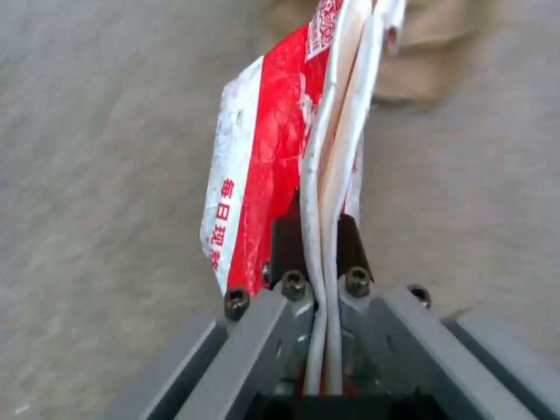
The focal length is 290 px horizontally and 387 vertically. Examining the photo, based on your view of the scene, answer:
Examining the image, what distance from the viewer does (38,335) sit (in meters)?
0.175

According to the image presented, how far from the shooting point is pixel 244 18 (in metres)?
0.238

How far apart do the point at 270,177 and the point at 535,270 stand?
20.4cm

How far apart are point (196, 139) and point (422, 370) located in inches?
7.30

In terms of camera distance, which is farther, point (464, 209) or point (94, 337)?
point (464, 209)

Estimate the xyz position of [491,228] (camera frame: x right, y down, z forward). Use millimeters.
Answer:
(156, 10, 209)

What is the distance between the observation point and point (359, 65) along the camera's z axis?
4.38 inches

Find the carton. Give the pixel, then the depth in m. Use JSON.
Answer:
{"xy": [275, 163], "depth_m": 0.145}

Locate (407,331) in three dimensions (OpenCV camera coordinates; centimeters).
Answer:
(3.2, 2.3, 7.3)

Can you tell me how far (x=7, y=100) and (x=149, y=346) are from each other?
0.175m

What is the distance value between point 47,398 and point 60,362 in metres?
0.015

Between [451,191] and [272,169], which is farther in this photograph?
[451,191]

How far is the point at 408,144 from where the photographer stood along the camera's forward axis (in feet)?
0.725

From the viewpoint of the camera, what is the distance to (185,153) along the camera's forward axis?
20.8 centimetres

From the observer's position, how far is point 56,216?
0.192m

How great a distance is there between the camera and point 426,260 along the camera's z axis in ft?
0.659

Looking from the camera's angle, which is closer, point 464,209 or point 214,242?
point 214,242

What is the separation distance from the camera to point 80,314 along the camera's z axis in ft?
0.587
